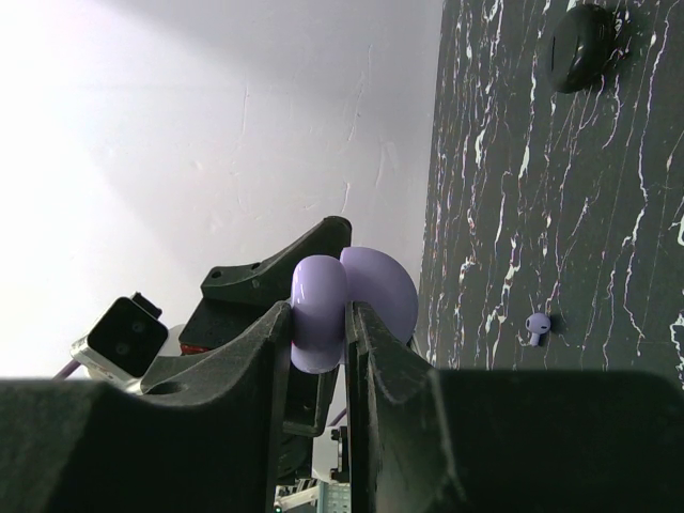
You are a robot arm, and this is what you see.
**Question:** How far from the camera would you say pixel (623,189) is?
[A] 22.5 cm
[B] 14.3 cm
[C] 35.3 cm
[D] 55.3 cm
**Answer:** [A] 22.5 cm

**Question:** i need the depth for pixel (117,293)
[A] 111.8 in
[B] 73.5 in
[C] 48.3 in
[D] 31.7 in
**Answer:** [D] 31.7 in

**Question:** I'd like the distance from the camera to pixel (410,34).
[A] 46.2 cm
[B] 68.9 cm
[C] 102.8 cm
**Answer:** [B] 68.9 cm

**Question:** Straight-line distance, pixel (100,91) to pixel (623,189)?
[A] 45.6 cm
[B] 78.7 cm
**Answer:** [B] 78.7 cm

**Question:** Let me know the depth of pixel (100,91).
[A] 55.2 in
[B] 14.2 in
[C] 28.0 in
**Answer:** [C] 28.0 in

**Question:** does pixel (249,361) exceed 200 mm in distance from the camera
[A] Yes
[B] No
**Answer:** [B] No

